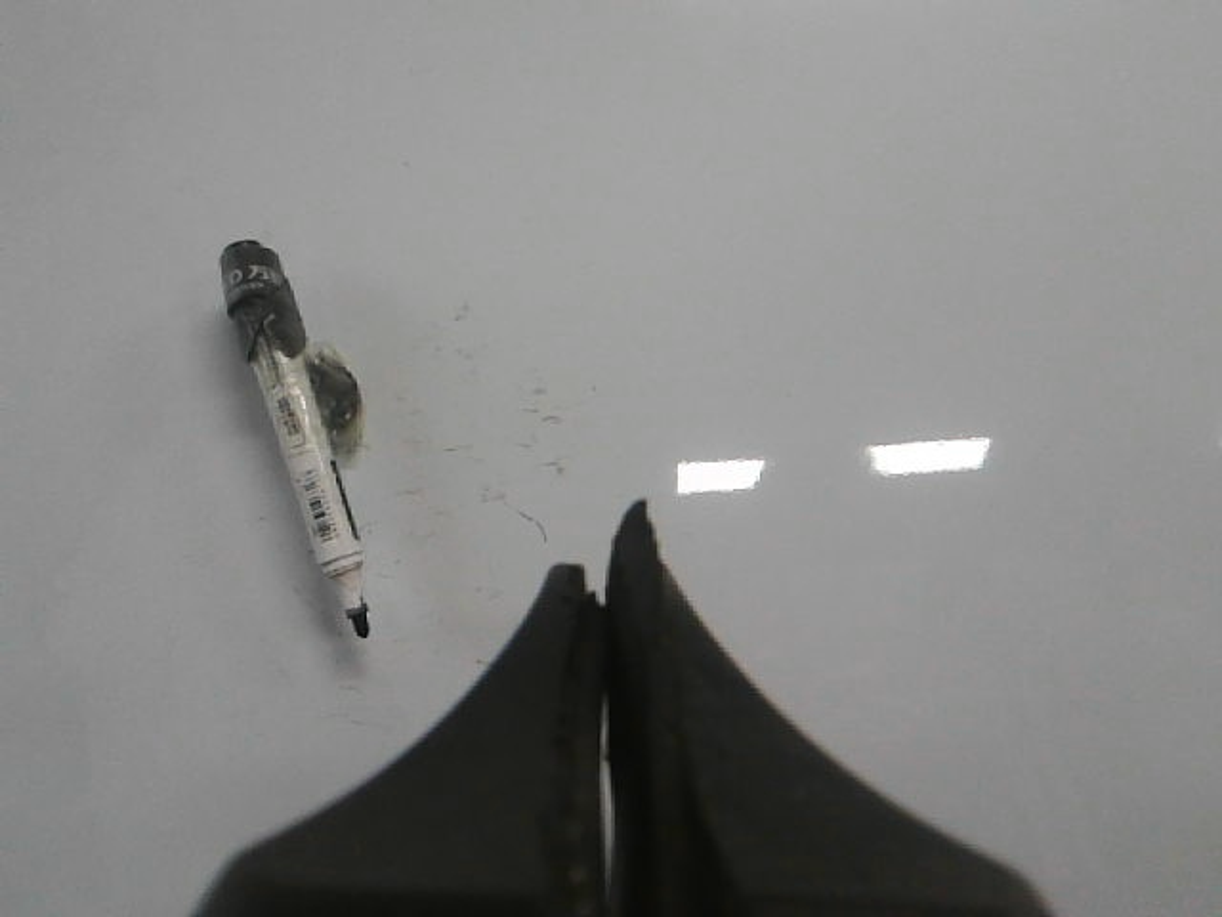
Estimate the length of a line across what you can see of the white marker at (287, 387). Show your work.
Physical span ~ 13.5 cm
Edges: (239, 241), (367, 625)
Apparent span = sqrt((367 - 239)**2 + (625 - 241)**2) = 405 px
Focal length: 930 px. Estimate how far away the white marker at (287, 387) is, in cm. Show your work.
Distance = focal length * physical span / apparent span = 930 * 13.5 / 405 = 31.0 cm
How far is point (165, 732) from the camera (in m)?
0.321
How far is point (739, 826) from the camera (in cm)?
6.5
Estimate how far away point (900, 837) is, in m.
0.064
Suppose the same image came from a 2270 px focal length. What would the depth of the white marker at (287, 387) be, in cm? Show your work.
Distance = focal length * physical span / apparent span = 2270 * 13.5 / 405 = 75.7 cm
